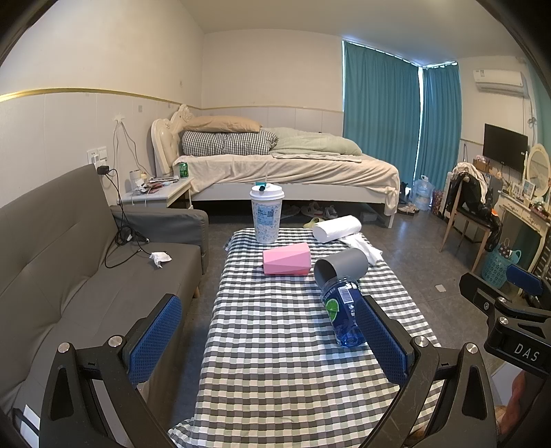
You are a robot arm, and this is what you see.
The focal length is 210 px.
Q: Depth of point <216, 88> minus depth of point <346, 142>? Don't use digits.
A: forty-two centimetres
Q: How much farther into the scene does point <196, 178> lie than point <240, 354>? Don't use digits.
A: one hundred thirty-two centimetres
Q: Check: point <269, 380> nearer than 10 centimetres to camera?
A: nope
